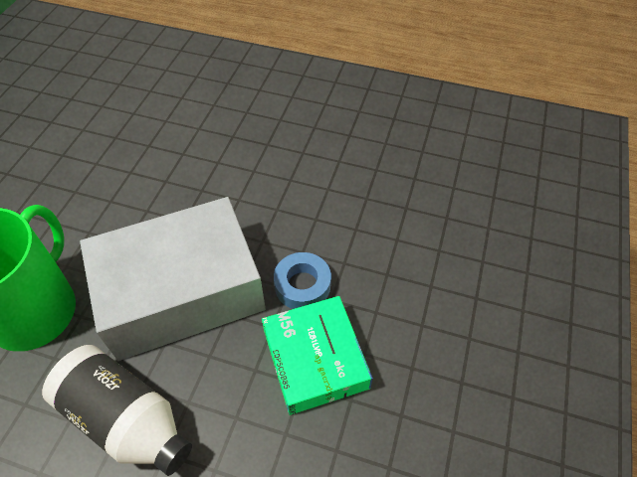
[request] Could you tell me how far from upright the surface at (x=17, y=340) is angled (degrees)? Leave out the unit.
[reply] 2
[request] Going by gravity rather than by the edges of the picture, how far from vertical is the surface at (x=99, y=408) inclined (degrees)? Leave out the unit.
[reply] 71
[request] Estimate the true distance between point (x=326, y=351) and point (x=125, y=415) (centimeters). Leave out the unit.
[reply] 18
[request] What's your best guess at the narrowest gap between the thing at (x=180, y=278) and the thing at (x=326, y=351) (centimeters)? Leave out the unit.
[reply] 2
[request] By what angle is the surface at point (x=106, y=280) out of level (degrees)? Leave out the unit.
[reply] 0
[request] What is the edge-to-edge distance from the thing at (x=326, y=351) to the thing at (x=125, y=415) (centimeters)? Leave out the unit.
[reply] 9
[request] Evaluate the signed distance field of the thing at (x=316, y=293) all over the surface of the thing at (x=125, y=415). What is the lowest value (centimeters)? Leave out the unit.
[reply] 15
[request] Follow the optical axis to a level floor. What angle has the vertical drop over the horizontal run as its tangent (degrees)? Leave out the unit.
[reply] 55
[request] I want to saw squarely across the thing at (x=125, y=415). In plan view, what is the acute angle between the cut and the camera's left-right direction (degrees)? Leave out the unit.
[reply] 56
